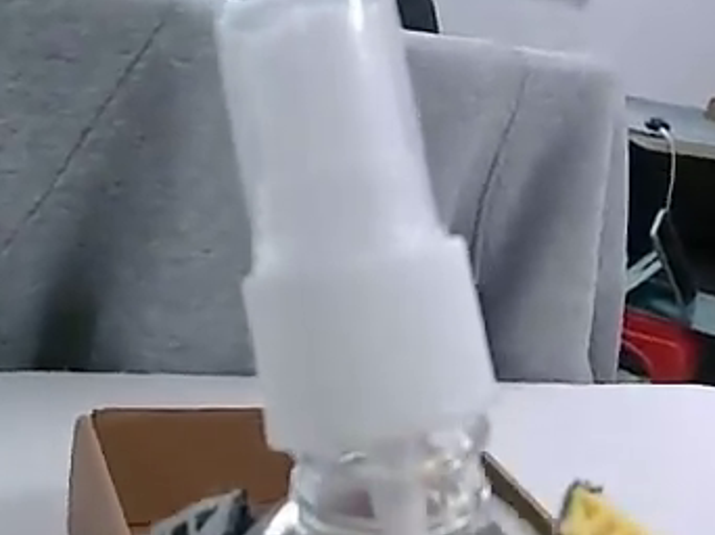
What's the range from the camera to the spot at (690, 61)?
116.6 in
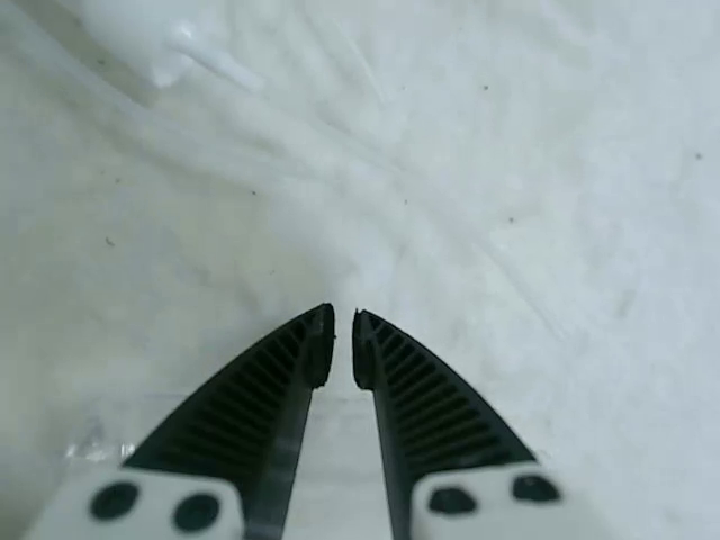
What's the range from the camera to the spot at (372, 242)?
6.1 in
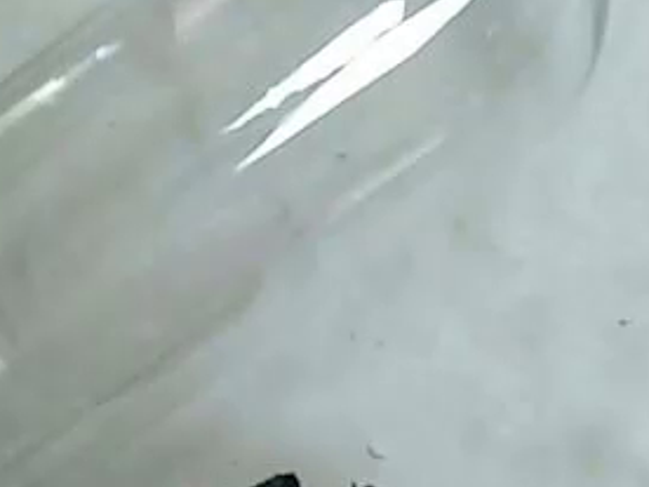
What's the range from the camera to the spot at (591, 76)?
7.8 in
